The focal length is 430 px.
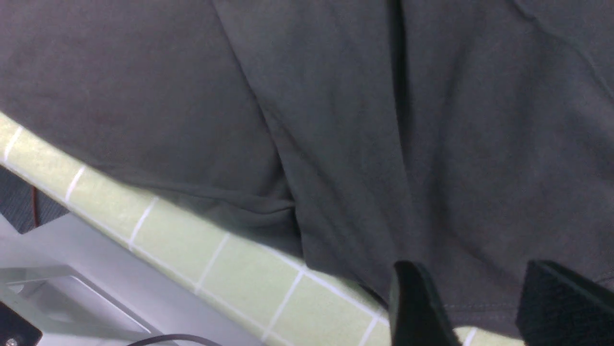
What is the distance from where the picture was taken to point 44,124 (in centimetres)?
26.8

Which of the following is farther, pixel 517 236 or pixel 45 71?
pixel 45 71

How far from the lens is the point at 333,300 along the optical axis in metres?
0.250

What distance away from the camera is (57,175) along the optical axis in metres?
0.268

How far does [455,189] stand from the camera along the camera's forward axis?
240mm

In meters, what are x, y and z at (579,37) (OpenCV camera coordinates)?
(0.145, -0.079, 0.241)

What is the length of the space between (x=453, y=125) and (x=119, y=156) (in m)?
0.196

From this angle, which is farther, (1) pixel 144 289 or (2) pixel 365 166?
(1) pixel 144 289

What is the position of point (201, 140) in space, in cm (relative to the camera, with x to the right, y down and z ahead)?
(-6.8, -2.4, 25.8)

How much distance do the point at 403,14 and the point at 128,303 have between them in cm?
36.7

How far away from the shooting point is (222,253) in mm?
258

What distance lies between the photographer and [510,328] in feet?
0.753

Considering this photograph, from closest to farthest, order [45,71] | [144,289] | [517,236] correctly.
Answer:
1. [517,236]
2. [45,71]
3. [144,289]

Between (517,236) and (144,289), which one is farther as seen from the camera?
(144,289)

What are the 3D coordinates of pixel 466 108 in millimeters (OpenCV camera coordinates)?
(84, -40, 243)

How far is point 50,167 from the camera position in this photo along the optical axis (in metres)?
0.269

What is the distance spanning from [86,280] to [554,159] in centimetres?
42.3

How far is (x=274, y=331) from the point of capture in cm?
25.3

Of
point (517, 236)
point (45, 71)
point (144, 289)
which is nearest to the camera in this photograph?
point (517, 236)

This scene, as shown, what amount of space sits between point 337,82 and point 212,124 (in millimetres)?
78

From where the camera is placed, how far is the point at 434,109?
0.245 metres

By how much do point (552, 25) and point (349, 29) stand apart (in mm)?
112

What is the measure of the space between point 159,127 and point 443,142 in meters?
0.166
